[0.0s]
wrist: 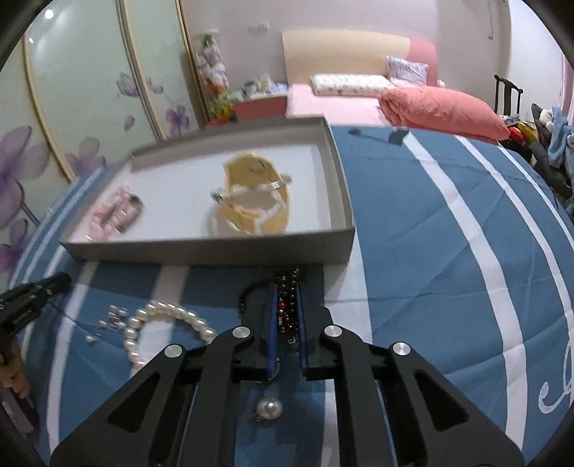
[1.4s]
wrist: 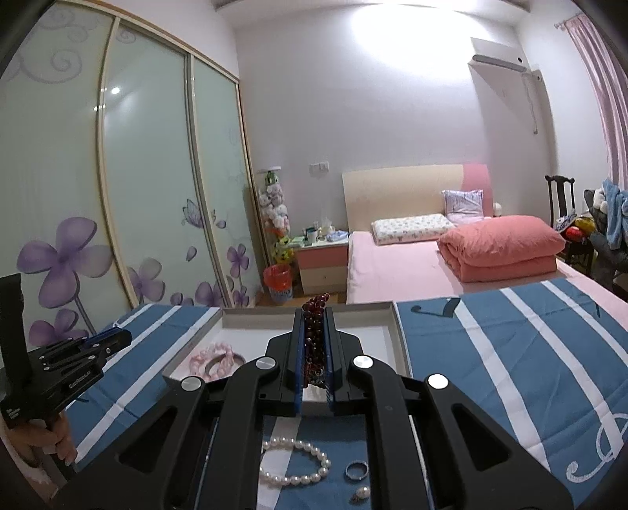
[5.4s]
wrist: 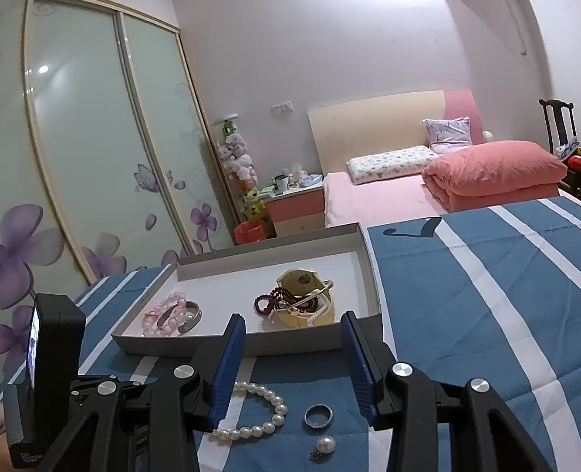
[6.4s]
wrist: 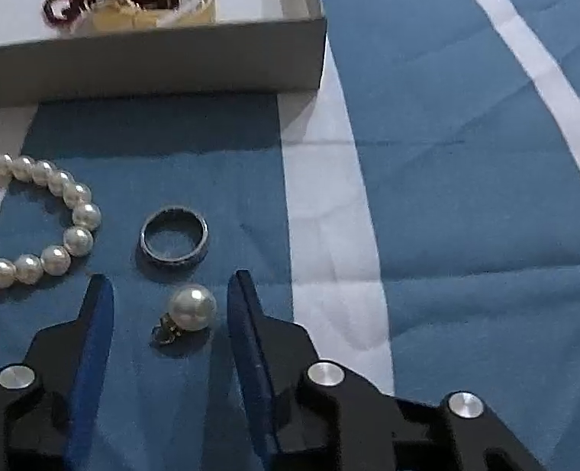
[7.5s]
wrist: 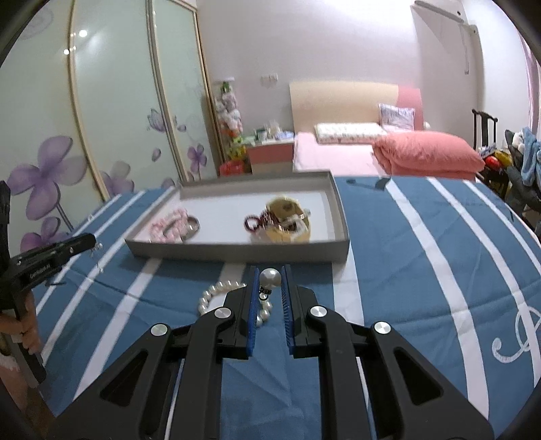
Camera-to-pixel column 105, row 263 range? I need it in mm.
284 mm.
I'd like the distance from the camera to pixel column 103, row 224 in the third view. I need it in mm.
1060 mm.
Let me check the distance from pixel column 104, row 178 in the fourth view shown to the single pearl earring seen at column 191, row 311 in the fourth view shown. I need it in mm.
66 mm.
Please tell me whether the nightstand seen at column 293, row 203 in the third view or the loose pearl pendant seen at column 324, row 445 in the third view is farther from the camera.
The nightstand.
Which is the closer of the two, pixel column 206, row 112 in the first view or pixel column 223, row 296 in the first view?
Pixel column 223, row 296 in the first view.
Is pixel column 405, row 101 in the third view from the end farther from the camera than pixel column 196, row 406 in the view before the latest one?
Yes.
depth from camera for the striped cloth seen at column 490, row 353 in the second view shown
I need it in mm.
251 mm.
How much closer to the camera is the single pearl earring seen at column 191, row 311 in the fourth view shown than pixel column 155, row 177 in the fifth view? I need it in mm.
1176 mm.
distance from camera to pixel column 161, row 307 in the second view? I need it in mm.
575 mm.
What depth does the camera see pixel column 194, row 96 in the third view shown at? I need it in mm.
2053 mm.
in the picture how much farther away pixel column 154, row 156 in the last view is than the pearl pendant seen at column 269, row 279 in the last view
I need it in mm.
1157 mm.
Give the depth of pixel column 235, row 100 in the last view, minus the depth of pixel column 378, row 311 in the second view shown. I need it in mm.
1482 mm.
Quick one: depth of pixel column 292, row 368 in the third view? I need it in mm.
219 mm.
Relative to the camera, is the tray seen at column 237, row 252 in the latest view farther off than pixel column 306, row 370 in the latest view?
Yes.
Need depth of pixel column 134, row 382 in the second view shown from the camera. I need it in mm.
283 mm.
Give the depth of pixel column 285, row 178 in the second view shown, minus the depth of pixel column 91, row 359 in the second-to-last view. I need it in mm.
2175 mm.
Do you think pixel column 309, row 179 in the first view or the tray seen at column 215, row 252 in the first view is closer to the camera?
The tray seen at column 215, row 252 in the first view.
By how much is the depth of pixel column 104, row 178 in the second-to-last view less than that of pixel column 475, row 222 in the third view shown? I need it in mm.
195 mm.
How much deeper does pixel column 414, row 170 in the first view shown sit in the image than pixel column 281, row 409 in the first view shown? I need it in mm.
132 mm.
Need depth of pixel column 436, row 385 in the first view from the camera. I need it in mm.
44 mm.
